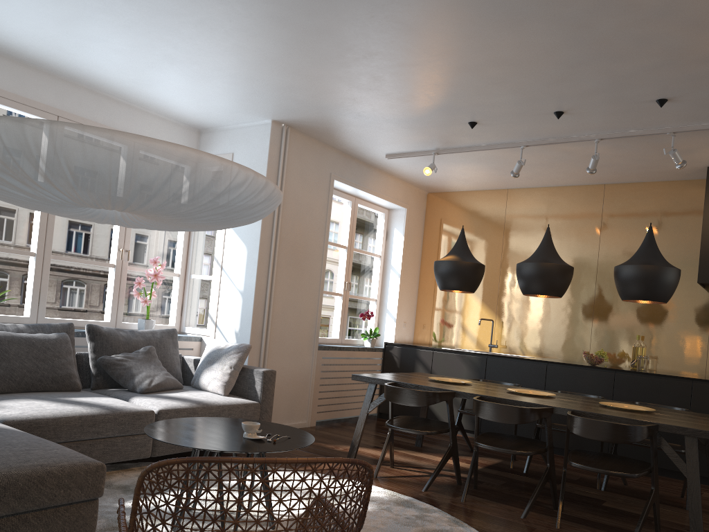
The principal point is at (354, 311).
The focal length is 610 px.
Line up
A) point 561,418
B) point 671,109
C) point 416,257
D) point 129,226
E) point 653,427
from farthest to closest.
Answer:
point 416,257 > point 561,418 > point 671,109 > point 653,427 > point 129,226

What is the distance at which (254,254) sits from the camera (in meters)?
5.41

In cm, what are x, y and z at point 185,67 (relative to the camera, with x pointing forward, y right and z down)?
(440, -122, -175)

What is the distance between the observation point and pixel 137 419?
3.81 meters

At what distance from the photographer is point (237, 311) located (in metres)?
5.49

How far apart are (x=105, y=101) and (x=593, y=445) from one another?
5283mm

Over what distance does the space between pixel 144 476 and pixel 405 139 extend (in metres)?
4.61

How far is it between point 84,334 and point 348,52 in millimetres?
2903

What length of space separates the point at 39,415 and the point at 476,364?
169 inches

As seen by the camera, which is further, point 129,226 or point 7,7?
point 7,7

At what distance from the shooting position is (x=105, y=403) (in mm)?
3836

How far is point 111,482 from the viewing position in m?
3.60

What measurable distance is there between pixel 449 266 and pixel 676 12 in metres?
2.24

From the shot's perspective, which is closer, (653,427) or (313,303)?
(653,427)

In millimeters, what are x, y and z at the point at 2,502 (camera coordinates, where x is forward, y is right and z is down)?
(2225, -1279, 692)

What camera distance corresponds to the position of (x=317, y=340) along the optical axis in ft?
20.0

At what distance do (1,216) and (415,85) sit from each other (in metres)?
51.9

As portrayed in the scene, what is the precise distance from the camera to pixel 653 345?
6088 millimetres

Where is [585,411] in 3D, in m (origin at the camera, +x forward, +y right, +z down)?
(3.77, 1.42, 0.61)

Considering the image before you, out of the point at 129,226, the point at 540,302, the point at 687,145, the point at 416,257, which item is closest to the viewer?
the point at 129,226

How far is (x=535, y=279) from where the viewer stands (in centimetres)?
440

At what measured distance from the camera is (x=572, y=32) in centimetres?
337

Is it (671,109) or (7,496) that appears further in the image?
(671,109)
